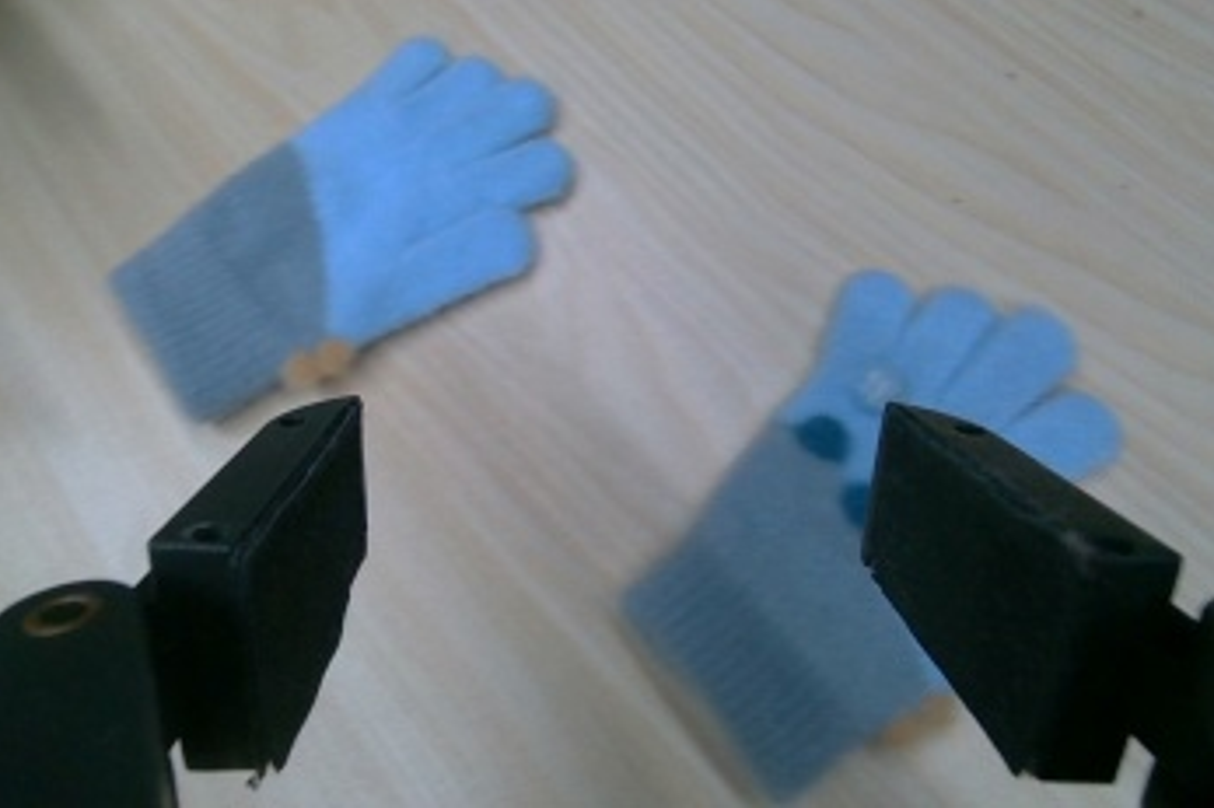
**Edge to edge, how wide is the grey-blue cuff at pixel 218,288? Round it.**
2 inches

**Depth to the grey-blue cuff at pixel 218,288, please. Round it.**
8 inches

